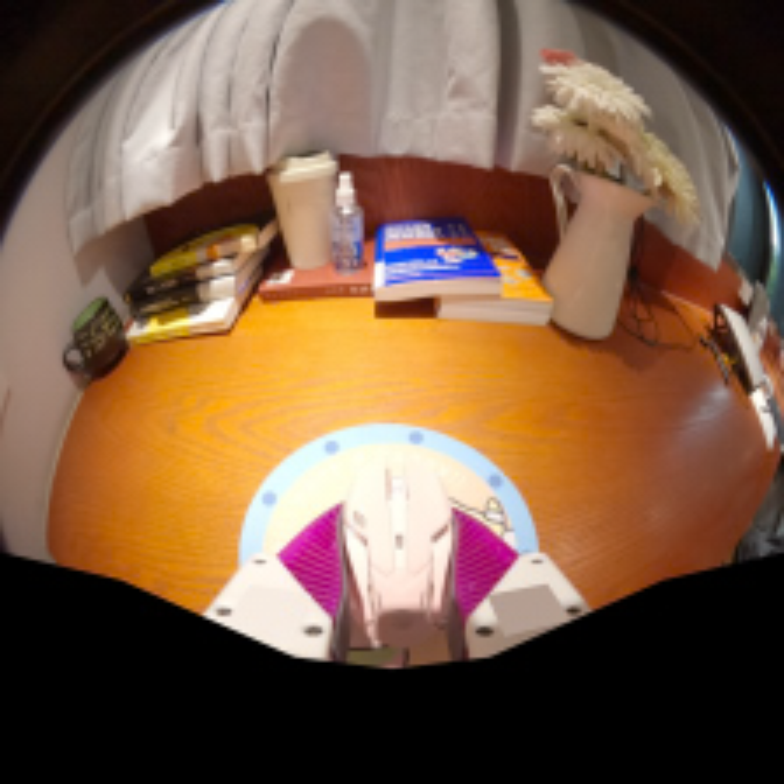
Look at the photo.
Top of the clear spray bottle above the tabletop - 0.151 m
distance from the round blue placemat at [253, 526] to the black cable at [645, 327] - 0.606 m
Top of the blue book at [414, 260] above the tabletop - 0.061 m
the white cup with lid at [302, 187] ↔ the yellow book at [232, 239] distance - 0.118 m
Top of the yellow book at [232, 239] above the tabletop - 0.096 m
